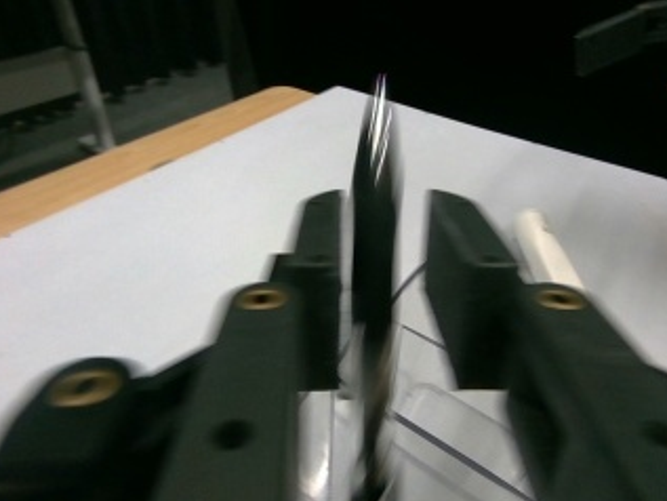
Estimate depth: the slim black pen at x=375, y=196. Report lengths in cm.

approximately 9.8 cm

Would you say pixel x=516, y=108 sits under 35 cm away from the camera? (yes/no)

no

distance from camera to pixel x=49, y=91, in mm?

approximately 1610 mm

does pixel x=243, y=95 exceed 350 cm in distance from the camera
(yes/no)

no

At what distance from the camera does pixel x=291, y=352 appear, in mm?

approximately 63 mm

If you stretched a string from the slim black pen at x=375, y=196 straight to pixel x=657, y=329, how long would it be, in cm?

approximately 26.1 cm

